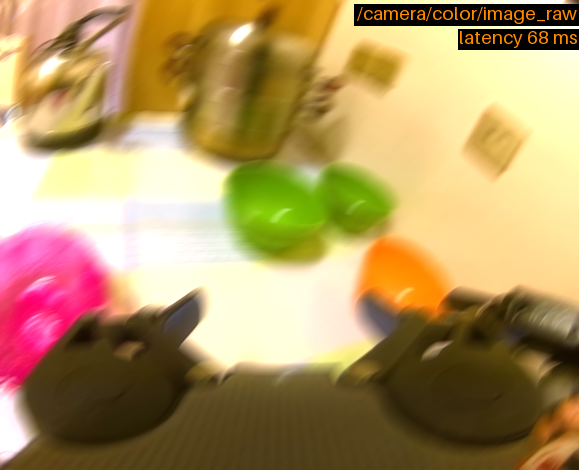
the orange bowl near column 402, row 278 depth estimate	15 inches
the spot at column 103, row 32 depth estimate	12 inches
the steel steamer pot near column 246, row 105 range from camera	18 inches
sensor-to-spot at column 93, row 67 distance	13 inches
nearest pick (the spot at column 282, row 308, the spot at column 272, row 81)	The spot at column 282, row 308
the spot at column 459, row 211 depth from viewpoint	15 inches
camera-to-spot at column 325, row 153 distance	27 inches
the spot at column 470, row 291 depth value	15 inches
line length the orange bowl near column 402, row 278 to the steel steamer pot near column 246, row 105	16 inches
